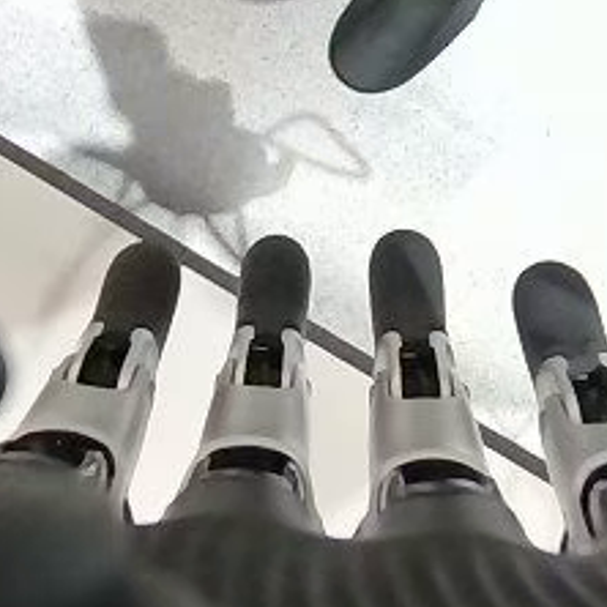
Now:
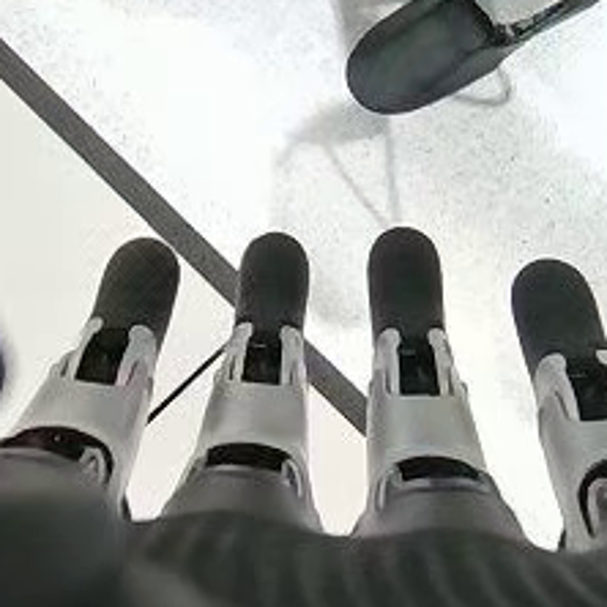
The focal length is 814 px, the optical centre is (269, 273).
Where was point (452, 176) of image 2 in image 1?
[446, 130]
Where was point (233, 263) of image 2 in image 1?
[229, 269]
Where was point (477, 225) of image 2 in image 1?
[482, 174]
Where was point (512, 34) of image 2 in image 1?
out of view
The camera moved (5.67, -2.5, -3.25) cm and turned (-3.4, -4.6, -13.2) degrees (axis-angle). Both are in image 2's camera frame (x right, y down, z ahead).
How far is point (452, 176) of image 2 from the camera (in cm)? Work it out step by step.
Match in image 1: (446, 130)
Lens distortion: small
Without the rotation = (446, 130) rotated by (3.4, 4.6, 13.2) degrees = (552, 130)
Parallax in x = 552 − 452 = 100 px
Pixels from centre = 552 − 269 = 283 px
Depth = (focal length × move right − pixels from centre × move ahead) / parallax = (814 × 5.67 − 283 × (-3.25)) / 100 = (4615.38 − (-919.75)) / 100 = 5535.13 / 100 = 55.4 cm
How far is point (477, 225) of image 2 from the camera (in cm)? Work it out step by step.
Match in image 1: (482, 174)
Lens distortion: small
Without the rotation = (482, 174) rotated by (3.4, 4.6, 13.2) degrees = (578, 183)
Parallax in x = 578 − 477 = 101 px
Pixels from centre = 578 − 269 = 309 px
Depth = (focal length × move right − pixels from centre × move ahead) / parallax = (814 × 5.67 − 309 × (-3.25)) / 101 = (4615.38 − (-1004.25)) / 101 = 5619.63 / 101 = 55.6 cm
